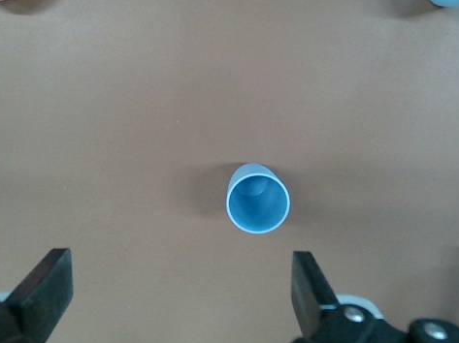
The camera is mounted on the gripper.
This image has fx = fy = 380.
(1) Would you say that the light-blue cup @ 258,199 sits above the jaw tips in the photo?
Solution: Yes.
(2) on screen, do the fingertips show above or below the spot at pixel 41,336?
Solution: In the frame, the fingertips are above the spot at pixel 41,336.
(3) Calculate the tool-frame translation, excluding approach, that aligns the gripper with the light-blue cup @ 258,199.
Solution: To line the gripper up with the light-blue cup @ 258,199 in its own frame, it should move 8.6 cm right and 9.7 cm down.
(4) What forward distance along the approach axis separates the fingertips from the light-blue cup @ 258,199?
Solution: Roughly 38.3 cm.
